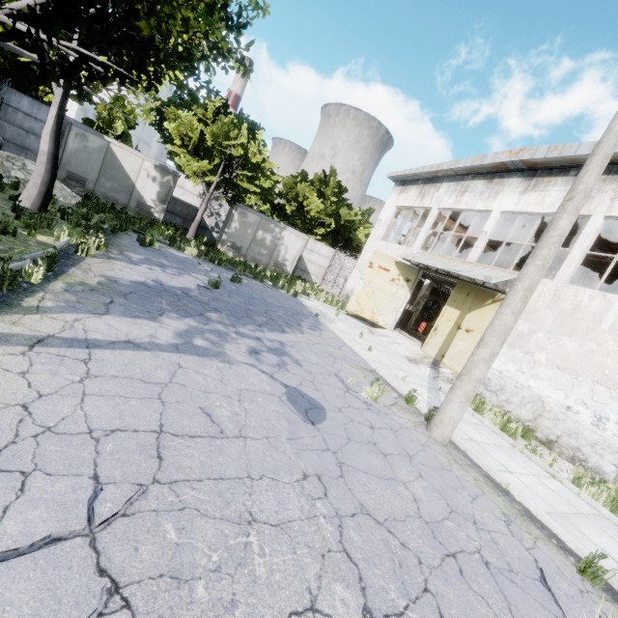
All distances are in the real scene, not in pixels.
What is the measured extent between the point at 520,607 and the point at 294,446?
9.59 ft

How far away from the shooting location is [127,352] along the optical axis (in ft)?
14.9

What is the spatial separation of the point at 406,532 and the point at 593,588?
2.99 metres

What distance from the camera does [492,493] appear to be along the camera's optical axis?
17.9 feet

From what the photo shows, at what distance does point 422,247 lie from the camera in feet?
81.8

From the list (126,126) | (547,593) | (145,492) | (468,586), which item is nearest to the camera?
(145,492)

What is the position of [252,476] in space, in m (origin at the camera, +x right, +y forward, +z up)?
(-0.61, 3.36, -1.82)

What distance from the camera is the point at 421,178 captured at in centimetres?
2025

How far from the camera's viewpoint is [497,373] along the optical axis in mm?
12266

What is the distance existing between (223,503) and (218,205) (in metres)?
23.0

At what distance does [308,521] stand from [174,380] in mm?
2561

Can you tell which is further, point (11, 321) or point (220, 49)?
point (220, 49)

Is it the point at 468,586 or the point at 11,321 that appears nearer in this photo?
the point at 468,586

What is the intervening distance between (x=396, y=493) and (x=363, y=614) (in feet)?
6.13

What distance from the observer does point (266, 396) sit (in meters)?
5.16

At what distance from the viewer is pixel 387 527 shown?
11.6 ft

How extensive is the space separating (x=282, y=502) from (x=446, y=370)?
494 inches

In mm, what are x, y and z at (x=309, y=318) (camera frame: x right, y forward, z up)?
(21, 13125, -390)

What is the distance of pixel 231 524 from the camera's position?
272 cm

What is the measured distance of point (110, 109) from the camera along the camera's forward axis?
2584 centimetres

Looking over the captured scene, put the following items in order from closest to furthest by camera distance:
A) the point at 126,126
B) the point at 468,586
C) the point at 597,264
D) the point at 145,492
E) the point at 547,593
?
the point at 145,492 → the point at 468,586 → the point at 547,593 → the point at 597,264 → the point at 126,126

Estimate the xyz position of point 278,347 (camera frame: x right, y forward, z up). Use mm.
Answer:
(-768, 7797, -962)

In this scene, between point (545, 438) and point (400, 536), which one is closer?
point (400, 536)
